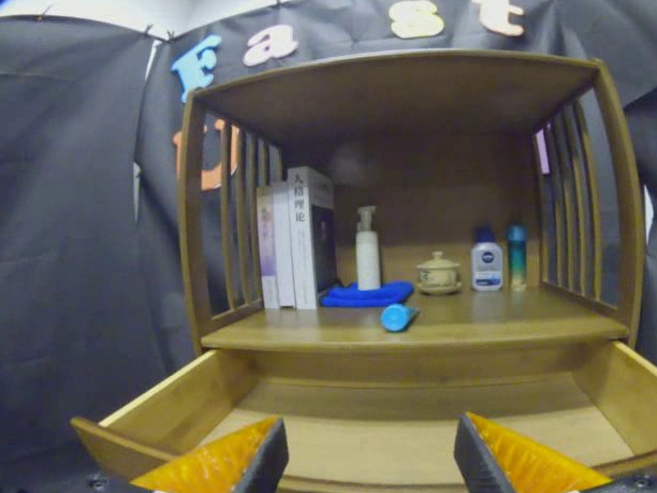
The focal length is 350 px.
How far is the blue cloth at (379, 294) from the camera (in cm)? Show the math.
Physical size ≈ 14.7 cm
Edges: (324, 296), (410, 293)
Size in pixels = √((410 − 324)² + (296 − 293)²) = 86 px
Depth = focal length × physical size / size in pixels = 350 × 14.7 / 86 = 59.8 cm
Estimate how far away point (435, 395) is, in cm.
43.4
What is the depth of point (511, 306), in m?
0.496
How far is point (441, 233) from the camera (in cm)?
66.9
